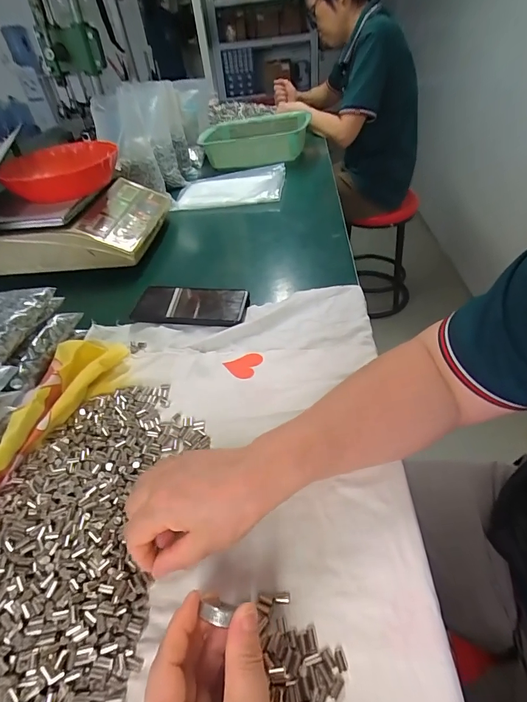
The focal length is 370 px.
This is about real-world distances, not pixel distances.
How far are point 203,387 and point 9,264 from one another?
18.79 inches

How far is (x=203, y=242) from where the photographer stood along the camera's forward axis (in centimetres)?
79.6

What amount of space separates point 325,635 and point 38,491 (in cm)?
26.3

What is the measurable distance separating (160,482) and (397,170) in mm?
1370

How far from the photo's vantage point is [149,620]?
0.883 ft

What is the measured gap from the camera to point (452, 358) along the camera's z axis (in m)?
0.309

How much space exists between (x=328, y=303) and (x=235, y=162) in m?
0.675

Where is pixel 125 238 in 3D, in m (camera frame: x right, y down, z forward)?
(-0.243, -0.198, 0.655)

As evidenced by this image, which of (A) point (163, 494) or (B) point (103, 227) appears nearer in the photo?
(A) point (163, 494)

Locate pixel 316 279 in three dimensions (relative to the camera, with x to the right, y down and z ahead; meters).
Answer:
(0.081, -0.110, 0.571)

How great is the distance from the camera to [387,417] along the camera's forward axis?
307 millimetres

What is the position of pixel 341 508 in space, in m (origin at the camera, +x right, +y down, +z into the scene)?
(0.066, 0.132, 0.312)

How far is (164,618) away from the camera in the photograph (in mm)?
268

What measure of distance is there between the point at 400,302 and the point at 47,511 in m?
1.643

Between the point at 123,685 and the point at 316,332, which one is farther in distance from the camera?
the point at 316,332

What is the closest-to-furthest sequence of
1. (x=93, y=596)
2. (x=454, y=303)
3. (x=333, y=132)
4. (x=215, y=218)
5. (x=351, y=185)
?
(x=93, y=596) → (x=215, y=218) → (x=333, y=132) → (x=351, y=185) → (x=454, y=303)

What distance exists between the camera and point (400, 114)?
1.159 meters

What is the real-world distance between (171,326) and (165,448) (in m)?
0.198

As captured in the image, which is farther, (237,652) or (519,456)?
(519,456)

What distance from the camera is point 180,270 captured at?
28.62 inches

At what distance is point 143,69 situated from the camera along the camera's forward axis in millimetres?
1549

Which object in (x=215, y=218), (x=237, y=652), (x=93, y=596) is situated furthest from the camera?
(x=215, y=218)

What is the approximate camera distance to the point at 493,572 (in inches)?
16.06
